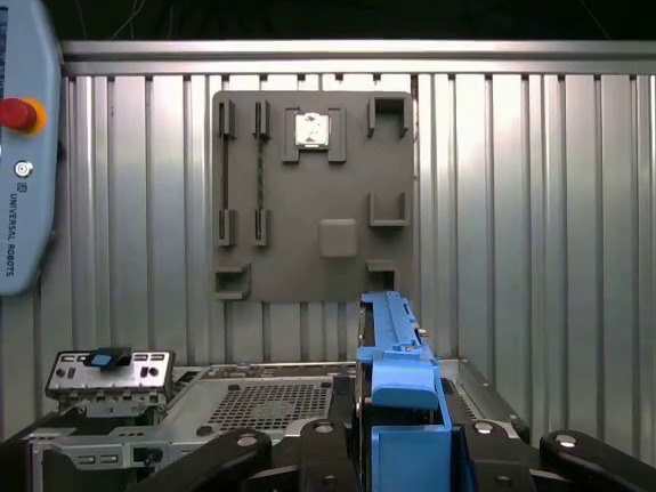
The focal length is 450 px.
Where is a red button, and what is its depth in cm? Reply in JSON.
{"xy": [18, 115], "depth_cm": 41.3}
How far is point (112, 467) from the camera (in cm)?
29.7
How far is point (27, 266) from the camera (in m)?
0.43
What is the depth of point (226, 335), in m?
0.47
